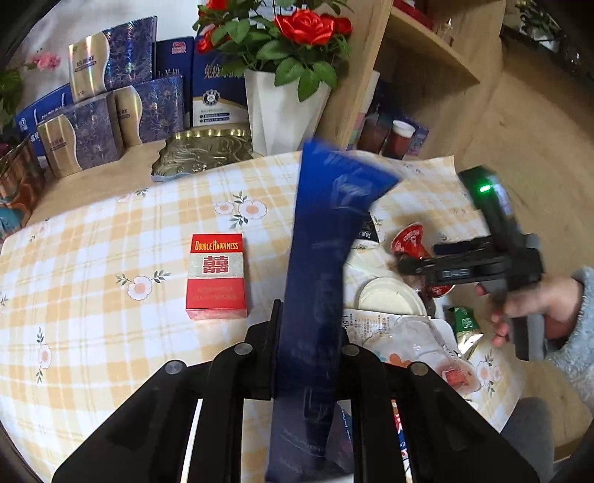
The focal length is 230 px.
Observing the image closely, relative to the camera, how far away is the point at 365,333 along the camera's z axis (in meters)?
0.206

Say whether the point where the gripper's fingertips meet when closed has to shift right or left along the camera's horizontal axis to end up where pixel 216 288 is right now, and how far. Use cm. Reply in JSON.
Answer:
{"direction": "left", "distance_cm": 7.1}

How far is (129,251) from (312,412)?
0.268 m

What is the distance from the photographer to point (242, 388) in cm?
6.4

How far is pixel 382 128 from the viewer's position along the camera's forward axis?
1.683 feet

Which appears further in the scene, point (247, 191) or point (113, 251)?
point (247, 191)

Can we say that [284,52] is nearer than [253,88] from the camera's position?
Yes

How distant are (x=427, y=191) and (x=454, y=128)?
12.22 inches

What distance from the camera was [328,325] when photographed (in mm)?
75

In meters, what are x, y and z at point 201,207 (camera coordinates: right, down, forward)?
(-0.128, -0.054, 0.291)

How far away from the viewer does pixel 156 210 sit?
0.272 meters

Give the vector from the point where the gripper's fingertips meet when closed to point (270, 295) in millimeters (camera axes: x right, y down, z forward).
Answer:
(-25, 15, 99)

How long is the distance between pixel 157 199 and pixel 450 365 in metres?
0.415

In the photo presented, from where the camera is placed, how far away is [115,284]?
0.193m

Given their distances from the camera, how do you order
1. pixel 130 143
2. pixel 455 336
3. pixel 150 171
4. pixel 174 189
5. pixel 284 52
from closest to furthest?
pixel 455 336
pixel 284 52
pixel 174 189
pixel 150 171
pixel 130 143

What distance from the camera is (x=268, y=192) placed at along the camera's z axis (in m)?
0.334

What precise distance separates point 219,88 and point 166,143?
19.5cm

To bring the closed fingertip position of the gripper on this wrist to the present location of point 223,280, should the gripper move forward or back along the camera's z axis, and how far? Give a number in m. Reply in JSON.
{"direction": "forward", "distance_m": 0.073}

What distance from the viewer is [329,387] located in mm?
61

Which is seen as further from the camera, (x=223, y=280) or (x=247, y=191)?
(x=247, y=191)

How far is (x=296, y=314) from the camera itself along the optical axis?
0.261 feet

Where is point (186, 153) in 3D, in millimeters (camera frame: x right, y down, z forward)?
(-231, -199, 418)

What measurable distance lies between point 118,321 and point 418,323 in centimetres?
31.6

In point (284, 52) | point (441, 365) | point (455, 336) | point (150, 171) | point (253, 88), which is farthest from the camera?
point (150, 171)

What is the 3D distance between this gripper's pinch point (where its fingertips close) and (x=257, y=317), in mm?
95

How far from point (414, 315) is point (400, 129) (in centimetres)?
50.3

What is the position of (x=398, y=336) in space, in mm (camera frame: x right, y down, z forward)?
(101, 88, 197)
